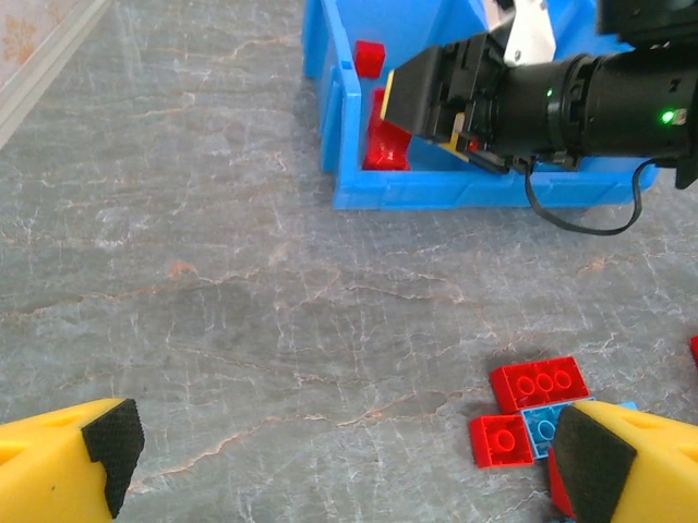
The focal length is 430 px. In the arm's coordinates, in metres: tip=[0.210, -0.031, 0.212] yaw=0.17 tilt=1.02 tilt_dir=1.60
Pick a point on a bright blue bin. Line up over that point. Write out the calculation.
Bright blue bin: pixel (440, 182)
Where the gripper would land: (280, 486)
Offset right in the picture ≈ 0.107 m
Offset up in the picture ≈ 0.215 m
Picture right, in the arm's axes = (cos(yaw), sin(yaw)) = (cos(0.17), sin(0.17)) = (0.986, 0.169)
Picture up, in the arm's axes = (-sin(yaw), cos(yaw)) = (-0.169, 0.986)
Move = offset right · picture right + offset up · picture up = 0.107 · (0.986, 0.169) + 0.215 · (-0.169, 0.986) = (0.069, 0.230) m
New position = tip + move = (0.210, -0.031) + (0.069, 0.230) = (0.279, 0.199) m
Length of the move = √(0.069² + 0.230²) = 0.240 m
Lined up before moving (within 0.02 m)? 0.240 ≥ 0.02, so no
